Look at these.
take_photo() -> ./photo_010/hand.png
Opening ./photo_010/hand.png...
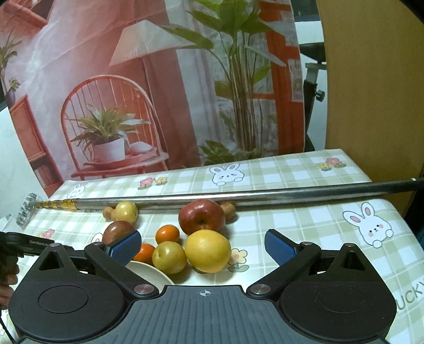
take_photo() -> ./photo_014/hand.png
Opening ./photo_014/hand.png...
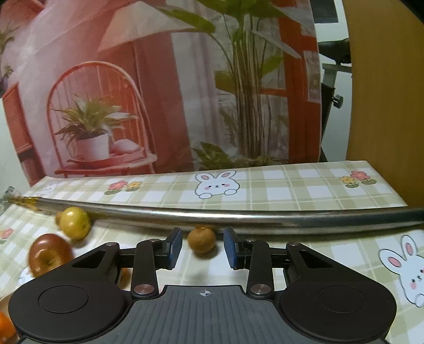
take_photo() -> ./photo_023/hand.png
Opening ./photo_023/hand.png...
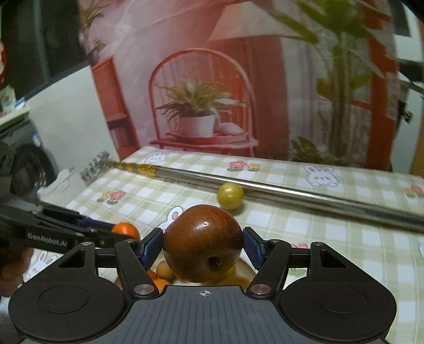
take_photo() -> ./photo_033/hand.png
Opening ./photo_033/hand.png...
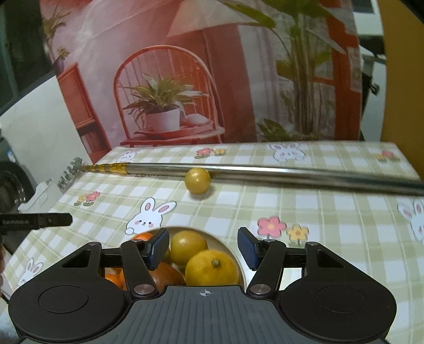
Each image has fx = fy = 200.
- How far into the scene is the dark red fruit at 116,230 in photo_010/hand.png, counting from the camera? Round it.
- About 28 centimetres
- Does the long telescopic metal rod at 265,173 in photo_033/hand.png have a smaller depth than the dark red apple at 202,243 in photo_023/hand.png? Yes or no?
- No
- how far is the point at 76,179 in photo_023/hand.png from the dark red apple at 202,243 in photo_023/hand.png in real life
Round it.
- About 133 centimetres
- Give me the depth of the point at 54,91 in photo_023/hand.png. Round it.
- About 106 centimetres
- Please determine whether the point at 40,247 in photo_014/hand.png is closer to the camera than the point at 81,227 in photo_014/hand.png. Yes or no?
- Yes
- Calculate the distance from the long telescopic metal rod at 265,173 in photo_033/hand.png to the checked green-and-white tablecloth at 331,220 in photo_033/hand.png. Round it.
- About 14 centimetres
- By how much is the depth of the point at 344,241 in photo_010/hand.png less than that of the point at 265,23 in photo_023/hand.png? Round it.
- 18 centimetres
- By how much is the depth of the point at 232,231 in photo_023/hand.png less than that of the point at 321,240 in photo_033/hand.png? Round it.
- 10 centimetres
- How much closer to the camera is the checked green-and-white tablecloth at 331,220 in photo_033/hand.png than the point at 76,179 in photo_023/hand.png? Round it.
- 89 centimetres
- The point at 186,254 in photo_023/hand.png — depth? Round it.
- About 12 centimetres
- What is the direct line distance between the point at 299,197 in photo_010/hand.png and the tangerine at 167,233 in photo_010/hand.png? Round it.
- About 23 centimetres
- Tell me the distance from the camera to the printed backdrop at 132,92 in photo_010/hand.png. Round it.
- About 58 centimetres
